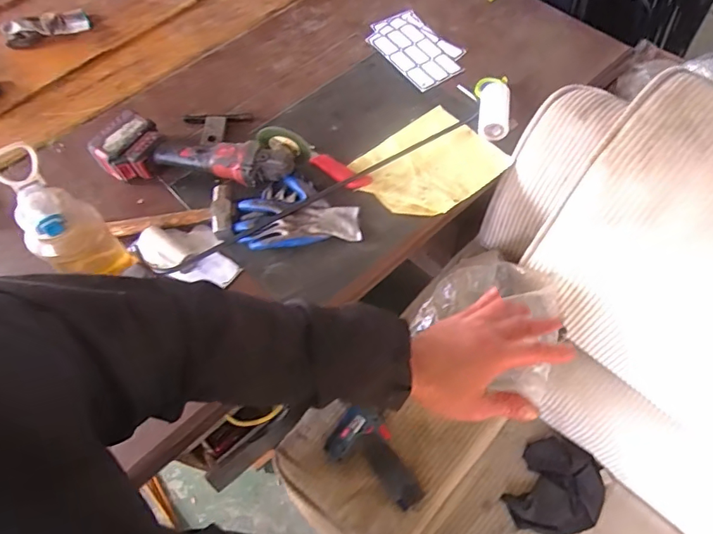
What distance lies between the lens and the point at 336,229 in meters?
0.839

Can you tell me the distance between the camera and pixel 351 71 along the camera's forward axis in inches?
41.77

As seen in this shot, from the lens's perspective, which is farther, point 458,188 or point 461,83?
point 461,83

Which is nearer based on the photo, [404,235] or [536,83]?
[404,235]

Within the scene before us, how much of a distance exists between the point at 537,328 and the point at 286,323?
0.283 m

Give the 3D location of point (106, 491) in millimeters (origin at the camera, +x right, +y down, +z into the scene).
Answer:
(-141, 127, 270)

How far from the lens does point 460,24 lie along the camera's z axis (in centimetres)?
112.8

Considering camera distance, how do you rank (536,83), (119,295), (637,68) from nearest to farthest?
(119,295), (536,83), (637,68)

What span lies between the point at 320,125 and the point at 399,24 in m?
0.360

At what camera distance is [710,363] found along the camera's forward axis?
0.793 meters

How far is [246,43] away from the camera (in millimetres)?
1113

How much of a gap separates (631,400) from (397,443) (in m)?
0.451

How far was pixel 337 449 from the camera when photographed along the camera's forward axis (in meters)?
0.851

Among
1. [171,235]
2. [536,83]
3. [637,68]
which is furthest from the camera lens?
[637,68]

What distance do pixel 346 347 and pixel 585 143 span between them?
0.653 meters

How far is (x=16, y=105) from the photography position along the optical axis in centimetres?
106.7

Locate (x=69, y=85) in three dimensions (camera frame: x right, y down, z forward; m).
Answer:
(-0.646, -0.408, 1.076)

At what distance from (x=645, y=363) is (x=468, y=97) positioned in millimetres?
618

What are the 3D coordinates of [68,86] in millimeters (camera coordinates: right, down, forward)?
(-647, -405, 1076)

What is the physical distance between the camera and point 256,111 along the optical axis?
3.431 ft

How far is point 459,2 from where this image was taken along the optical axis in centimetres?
116.3

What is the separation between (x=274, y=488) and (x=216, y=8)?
1291 millimetres

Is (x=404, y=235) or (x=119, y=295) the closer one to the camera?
(x=119, y=295)
